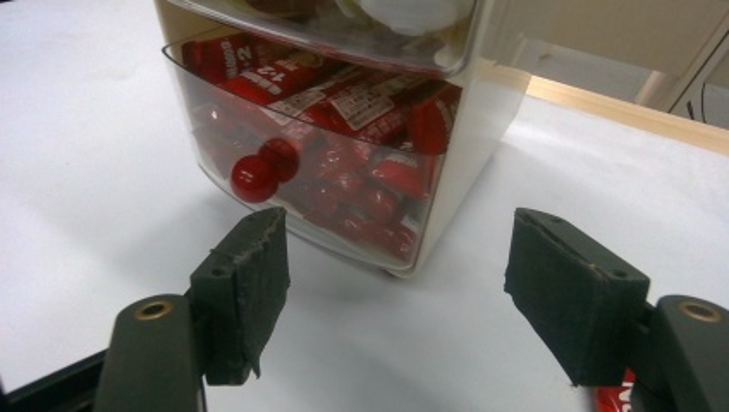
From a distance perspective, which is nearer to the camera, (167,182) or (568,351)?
(568,351)

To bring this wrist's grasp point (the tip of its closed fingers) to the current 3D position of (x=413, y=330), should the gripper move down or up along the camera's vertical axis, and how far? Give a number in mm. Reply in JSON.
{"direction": "down", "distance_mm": 46}

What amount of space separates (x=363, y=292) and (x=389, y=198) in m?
0.054

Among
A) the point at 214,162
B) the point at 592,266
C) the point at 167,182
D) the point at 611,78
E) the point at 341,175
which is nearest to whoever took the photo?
the point at 592,266

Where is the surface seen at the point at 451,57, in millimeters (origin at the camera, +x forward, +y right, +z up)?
(94, 22, 37)

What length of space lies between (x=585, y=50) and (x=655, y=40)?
20.2cm

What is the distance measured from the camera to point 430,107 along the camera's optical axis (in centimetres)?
12.7

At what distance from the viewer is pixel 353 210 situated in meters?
0.146

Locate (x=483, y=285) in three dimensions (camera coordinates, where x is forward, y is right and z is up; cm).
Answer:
(17.5, 5.6, -3.8)

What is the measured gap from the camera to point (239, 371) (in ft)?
0.227

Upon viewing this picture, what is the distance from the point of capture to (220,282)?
6.5cm

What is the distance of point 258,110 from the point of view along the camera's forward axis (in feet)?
0.474

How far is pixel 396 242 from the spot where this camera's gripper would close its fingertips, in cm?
3.2

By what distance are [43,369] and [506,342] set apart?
178mm

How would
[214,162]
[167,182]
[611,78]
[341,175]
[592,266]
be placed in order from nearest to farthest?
[592,266] → [341,175] → [214,162] → [167,182] → [611,78]

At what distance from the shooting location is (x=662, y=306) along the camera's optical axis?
0.205 ft

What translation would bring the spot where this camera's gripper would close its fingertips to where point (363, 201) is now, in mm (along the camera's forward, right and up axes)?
(29, -9, 8)

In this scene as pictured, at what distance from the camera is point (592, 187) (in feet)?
0.759

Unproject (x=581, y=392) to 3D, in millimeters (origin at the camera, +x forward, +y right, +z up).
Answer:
(143, 84, -72)

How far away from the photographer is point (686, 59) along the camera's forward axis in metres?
1.199

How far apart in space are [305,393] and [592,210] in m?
0.187

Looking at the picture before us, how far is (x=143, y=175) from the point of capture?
0.212 meters

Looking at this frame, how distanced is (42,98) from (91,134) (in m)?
0.066

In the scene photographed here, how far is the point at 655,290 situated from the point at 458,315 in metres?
0.102

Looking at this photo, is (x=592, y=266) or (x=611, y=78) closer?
(x=592, y=266)

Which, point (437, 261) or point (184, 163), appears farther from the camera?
point (184, 163)

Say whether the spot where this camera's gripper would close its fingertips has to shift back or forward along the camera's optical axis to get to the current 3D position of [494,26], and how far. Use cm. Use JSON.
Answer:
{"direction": "back", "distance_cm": 2.1}
